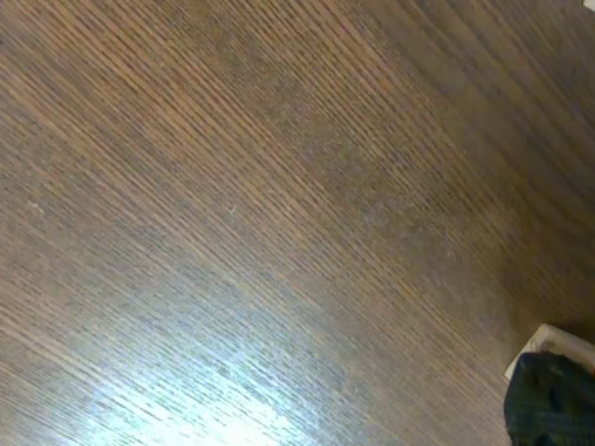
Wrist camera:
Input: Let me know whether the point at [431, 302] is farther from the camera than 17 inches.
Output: Nope.
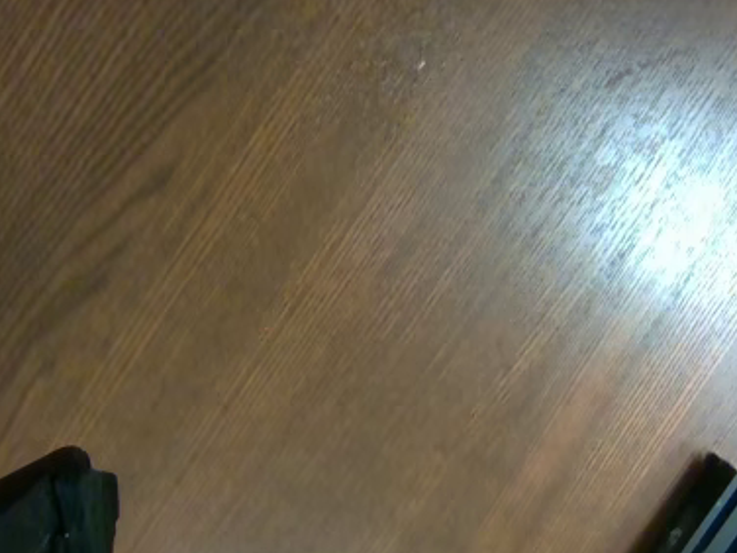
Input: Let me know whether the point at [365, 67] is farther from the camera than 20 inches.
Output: Nope.
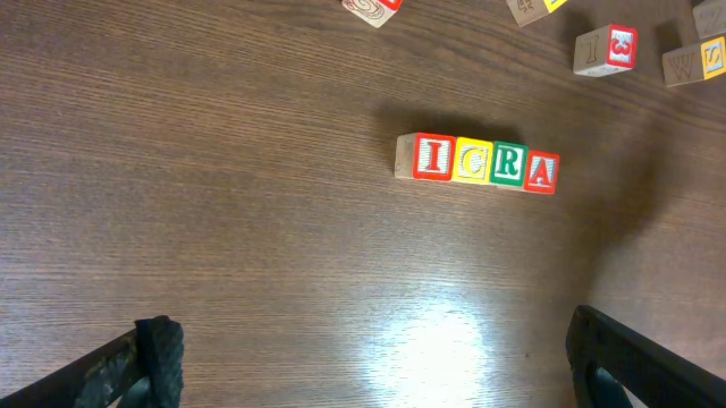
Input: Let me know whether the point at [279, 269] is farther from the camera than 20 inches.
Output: Nope.
